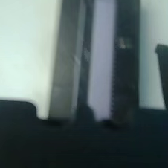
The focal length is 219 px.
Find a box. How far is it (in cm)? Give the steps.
Position in the image: (98, 41)
Endpoints: (57, 50), (138, 52)
Apparent size = √((138 - 57)² + (52 - 50)²) = 81 px
Real size ≈ 5.4 cm
Distance from the camera = focal length · real size / apparent size = 219 · 5.4 / 81 = 14.6 cm
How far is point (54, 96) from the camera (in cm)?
14.5
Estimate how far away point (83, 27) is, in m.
0.154
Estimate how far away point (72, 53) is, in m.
0.150
